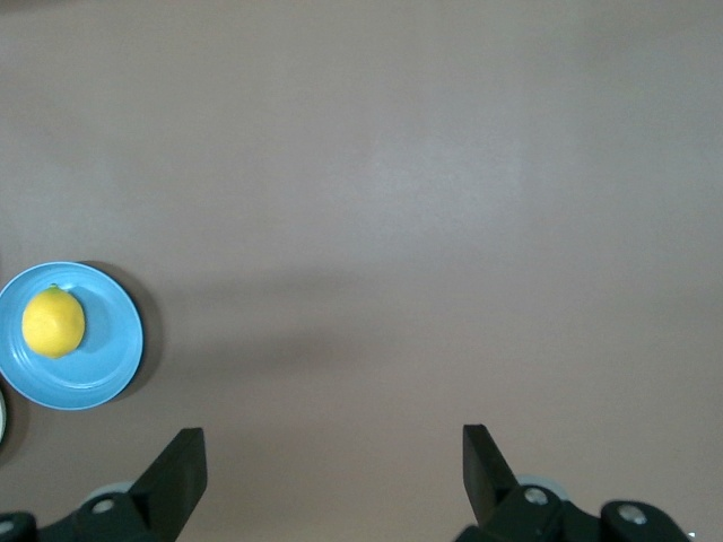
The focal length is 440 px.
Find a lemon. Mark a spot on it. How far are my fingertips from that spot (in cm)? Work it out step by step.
Where the fingertips would meet: at (335, 431), depth ≈ 16.4 cm
Lemon: at (53, 318), depth ≈ 52.5 cm
Ahead = object depth - fingertip depth = 52.5 - 16.4 = 36.1 cm
Right of the fingertips ≈ -36.6 cm
Down from the fingertips ≈ -0.4 cm
Total distance = sqrt(ahead^2 + right^2 + down^2) = sqrt(36.1^2 + (-36.6)^2 + (-0.4)^2) = 51.4 cm
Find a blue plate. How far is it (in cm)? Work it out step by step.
Location: (79, 381)
Edges: (71, 262), (71, 409)
Apparent span = 409 - 262 = 147 px
True span ≈ 19.6 cm
Distance from the camera = focal length * true span / apparent span = 440 * 19.6 / 147 = 58.7 cm
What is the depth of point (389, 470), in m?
0.601
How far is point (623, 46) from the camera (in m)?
0.541
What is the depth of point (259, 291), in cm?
57.6
